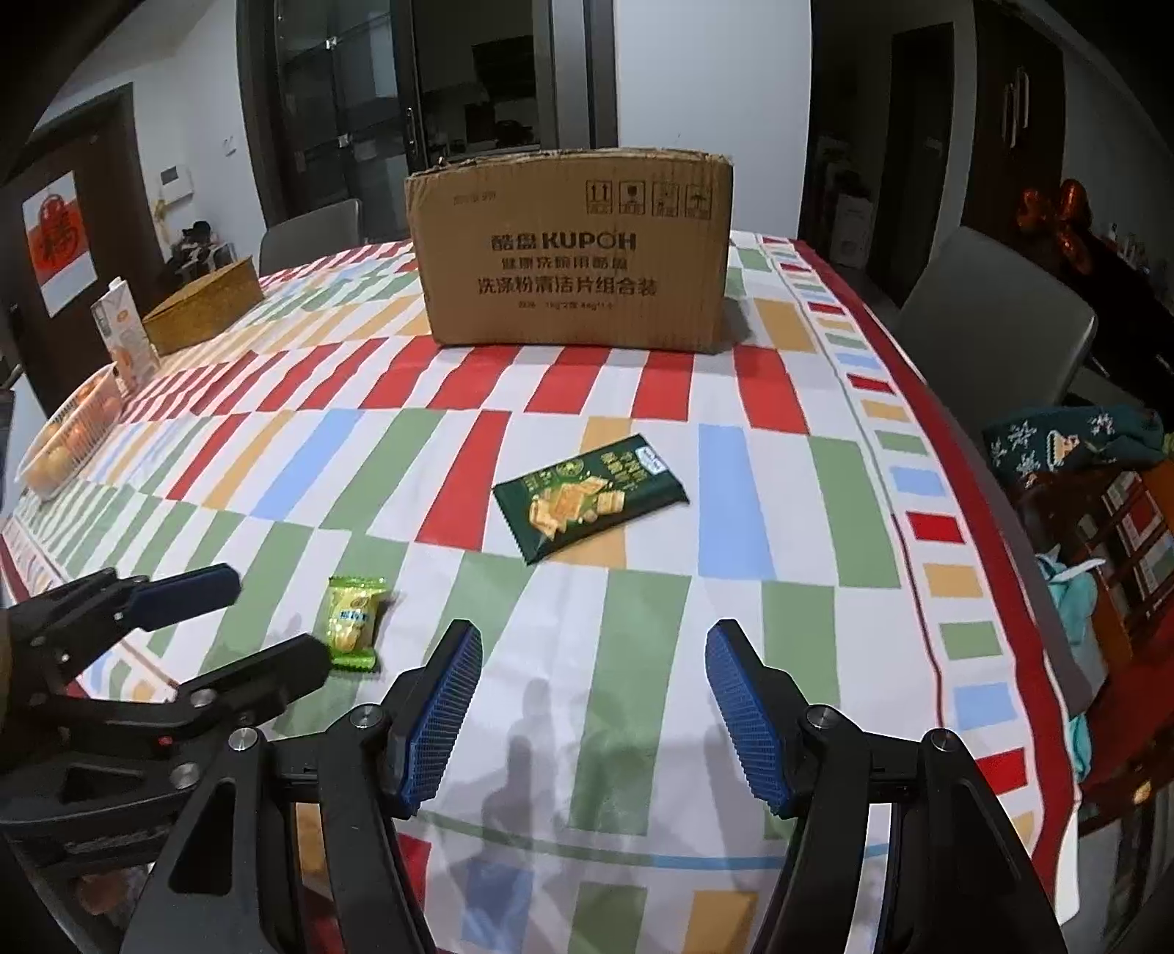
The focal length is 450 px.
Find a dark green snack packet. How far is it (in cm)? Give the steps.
Location: (593, 492)
Edge pixels: (509, 526), (664, 464)
Size in pixels = sqrt((664 - 509)^2 + (526 - 464)^2) = 167 px
Actual size: about 8.3 cm
Depth = focal length * actual size / size in pixels = 450 * 8.3 / 167 = 22.4 cm
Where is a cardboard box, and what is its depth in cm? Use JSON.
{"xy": [605, 246], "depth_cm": 27.0}
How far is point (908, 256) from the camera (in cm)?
207.0
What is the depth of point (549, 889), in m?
0.11
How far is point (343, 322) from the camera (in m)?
0.43
